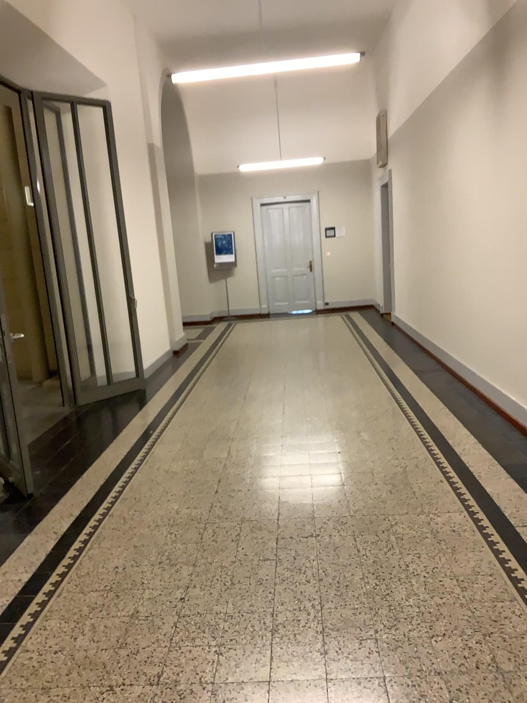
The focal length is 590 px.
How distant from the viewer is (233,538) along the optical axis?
10.1 feet

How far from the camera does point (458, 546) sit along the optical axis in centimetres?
284

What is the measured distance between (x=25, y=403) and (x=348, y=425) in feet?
8.02

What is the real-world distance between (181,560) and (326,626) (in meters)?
0.87

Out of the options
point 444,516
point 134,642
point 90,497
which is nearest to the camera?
point 134,642

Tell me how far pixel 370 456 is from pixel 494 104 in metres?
2.84

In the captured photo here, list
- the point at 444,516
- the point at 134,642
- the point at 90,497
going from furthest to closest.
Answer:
the point at 90,497 > the point at 444,516 > the point at 134,642

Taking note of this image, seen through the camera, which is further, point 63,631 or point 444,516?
point 444,516

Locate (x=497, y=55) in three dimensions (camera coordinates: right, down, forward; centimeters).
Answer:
(175, -216, 438)

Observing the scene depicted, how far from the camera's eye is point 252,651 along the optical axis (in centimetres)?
224

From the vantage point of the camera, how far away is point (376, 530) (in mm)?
3064

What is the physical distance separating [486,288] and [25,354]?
361 centimetres

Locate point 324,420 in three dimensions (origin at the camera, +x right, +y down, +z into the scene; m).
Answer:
(0.52, 0.64, 4.93)

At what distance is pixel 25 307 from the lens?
3.89 metres

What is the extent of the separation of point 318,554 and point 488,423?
2.24 meters

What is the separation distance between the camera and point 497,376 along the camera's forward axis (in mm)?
4836

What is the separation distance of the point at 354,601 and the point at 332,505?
0.91 m

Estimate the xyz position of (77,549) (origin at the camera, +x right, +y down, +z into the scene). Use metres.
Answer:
(-0.98, 1.08, 3.09)

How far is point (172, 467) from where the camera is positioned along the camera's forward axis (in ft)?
13.6

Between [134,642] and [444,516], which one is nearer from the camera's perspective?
[134,642]

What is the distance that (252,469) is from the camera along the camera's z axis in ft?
13.1

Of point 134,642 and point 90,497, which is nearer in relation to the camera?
point 134,642

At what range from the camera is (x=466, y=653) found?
213cm
